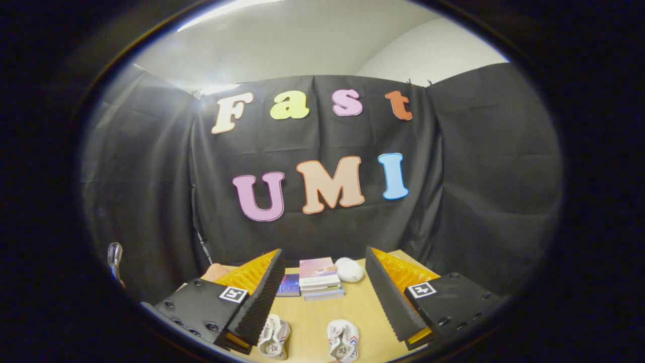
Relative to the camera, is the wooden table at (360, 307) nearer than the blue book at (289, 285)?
yes
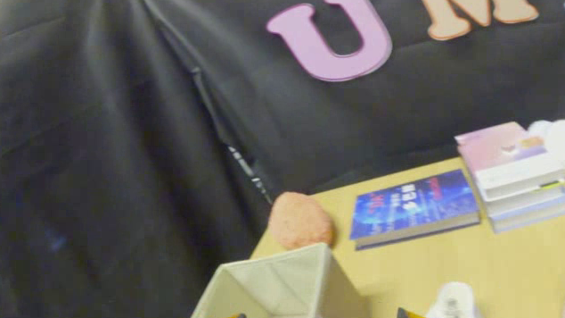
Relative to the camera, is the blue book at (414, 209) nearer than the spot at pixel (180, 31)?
yes
